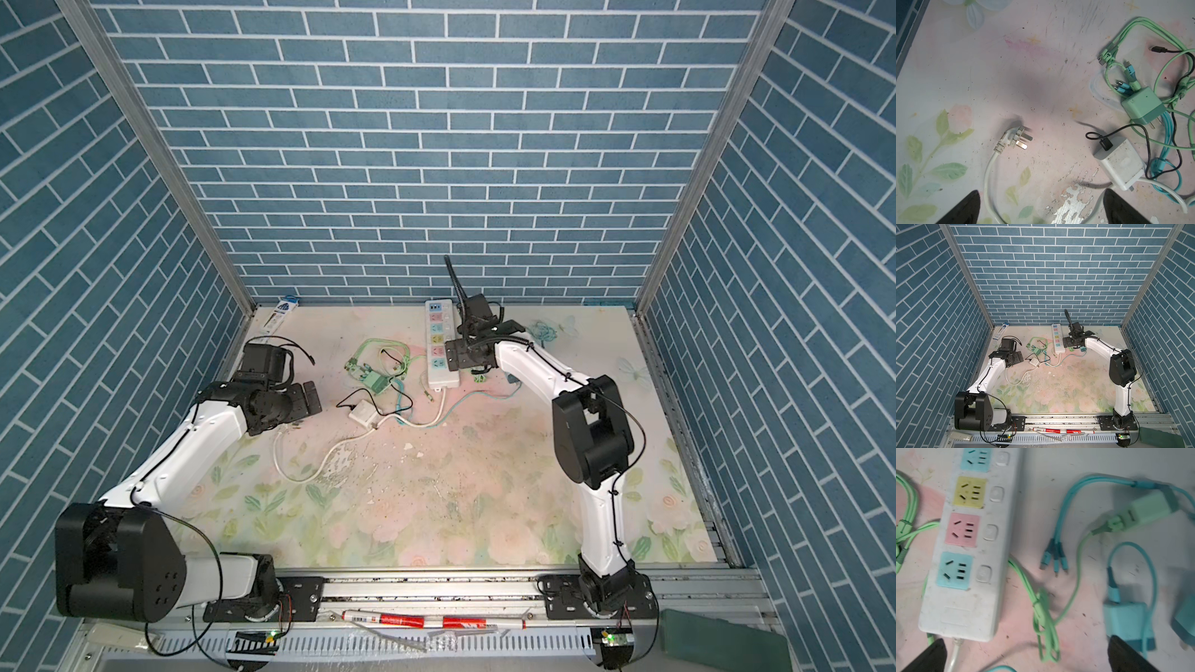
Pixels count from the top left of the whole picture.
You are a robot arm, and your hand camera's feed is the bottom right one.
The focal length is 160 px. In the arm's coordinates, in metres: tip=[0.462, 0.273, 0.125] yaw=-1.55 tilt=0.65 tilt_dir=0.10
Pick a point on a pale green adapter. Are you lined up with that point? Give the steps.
Pale green adapter: pixel (1150, 508)
Going straight down, the gripper lands at: (1028, 613)
Gap right in the image: about 0.128 m
Gap up in the image: about 0.105 m
Image right, in the arm's axes = (cos(yaw), sin(yaw)) = (cos(-1.55), sin(-1.55)) = (0.021, -1.000)
Image up, in the arm's axes = (-sin(yaw), cos(yaw)) = (1.000, 0.021)
Move = gap right * image right + gap up * image up = 0.128 * (0.021, -1.000) + 0.105 * (1.000, 0.021) = (0.108, -0.126) m
Goal = tip + move = (0.462, 0.273) + (0.108, -0.126) = (0.570, 0.147) m
Length of the move = sqrt(0.108^2 + (-0.126)^2) = 0.166 m
Lined up (within 0.02 m)? 0.166 >= 0.02, so no
